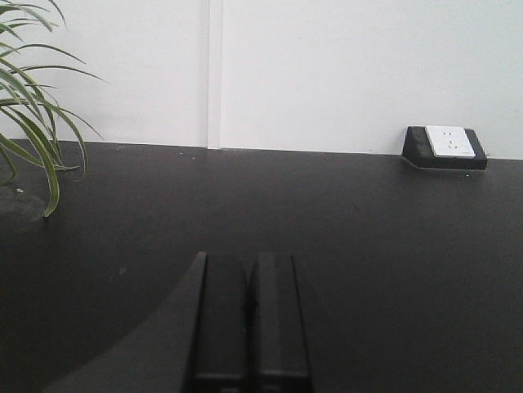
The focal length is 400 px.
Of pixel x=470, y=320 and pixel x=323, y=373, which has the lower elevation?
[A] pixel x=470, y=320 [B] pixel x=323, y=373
[A]
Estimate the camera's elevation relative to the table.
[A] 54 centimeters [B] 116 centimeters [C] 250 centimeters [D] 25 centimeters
[D]
